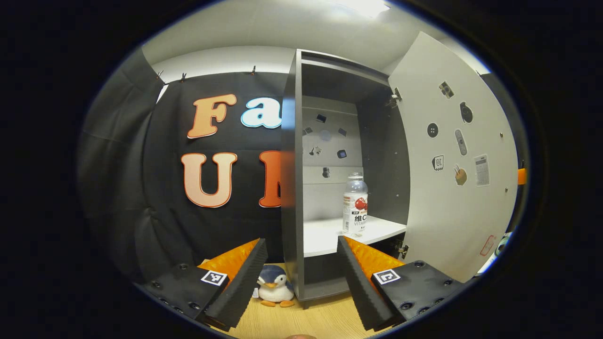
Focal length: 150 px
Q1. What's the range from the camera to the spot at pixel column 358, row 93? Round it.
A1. 54 centimetres

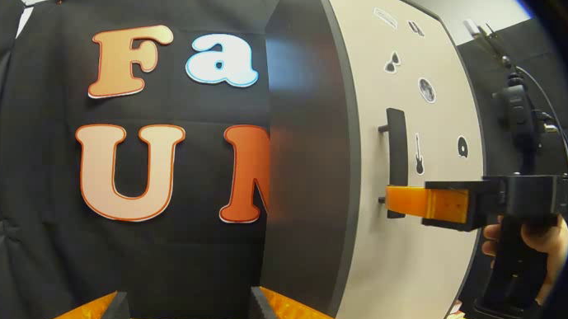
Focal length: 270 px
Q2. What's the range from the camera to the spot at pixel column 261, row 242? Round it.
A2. 69 centimetres

